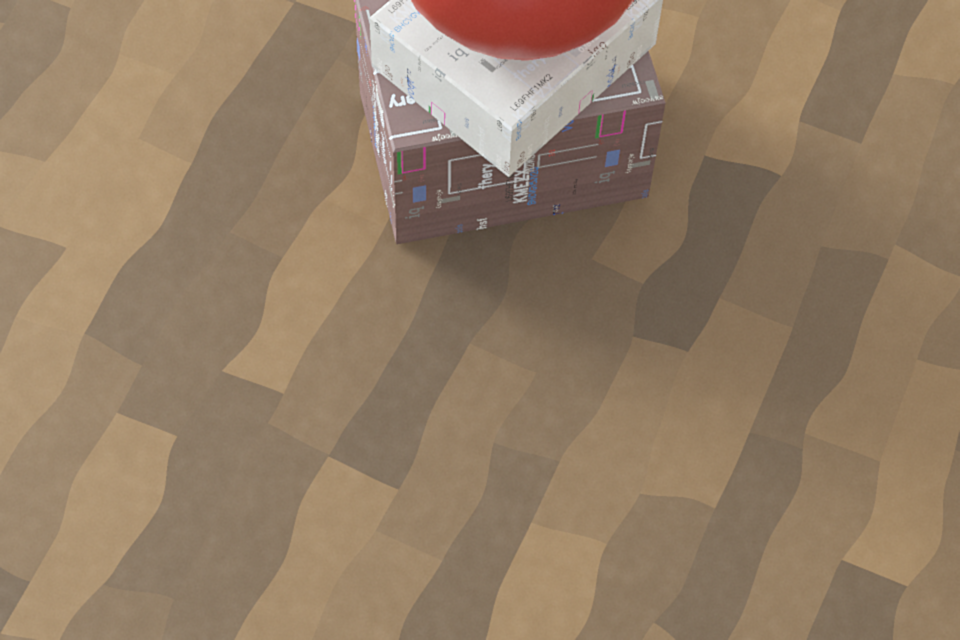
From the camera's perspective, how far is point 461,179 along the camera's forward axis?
0.64 metres

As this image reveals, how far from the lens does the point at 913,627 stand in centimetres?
61.0

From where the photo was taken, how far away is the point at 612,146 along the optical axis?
2.111ft

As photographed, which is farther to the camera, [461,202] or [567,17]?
[461,202]

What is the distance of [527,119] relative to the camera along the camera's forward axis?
0.59m

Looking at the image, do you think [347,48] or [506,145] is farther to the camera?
[347,48]

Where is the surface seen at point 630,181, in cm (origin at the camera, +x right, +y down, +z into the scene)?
(5.0, -4.6, 66.6)

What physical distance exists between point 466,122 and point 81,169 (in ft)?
0.49

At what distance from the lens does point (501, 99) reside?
0.59 metres

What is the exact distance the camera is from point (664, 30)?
0.71 m

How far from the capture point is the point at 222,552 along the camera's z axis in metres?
0.62

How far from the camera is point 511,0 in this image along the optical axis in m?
0.55

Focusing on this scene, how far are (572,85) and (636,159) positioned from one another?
0.06m

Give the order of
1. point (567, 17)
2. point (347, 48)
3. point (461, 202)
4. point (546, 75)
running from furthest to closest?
point (347, 48) > point (461, 202) > point (546, 75) > point (567, 17)

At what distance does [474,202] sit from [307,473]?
0.10 metres

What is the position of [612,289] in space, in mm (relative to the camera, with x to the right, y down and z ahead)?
(44, -10, 662)

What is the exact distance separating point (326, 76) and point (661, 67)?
0.383ft

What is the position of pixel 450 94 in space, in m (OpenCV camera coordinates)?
(-0.009, -0.067, 0.603)

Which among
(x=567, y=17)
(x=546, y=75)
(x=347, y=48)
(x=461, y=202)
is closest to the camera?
(x=567, y=17)

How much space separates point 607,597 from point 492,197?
0.14m

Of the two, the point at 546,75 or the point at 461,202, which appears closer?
the point at 546,75

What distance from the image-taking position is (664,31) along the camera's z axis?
2.332ft

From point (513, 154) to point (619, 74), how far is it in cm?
5.0
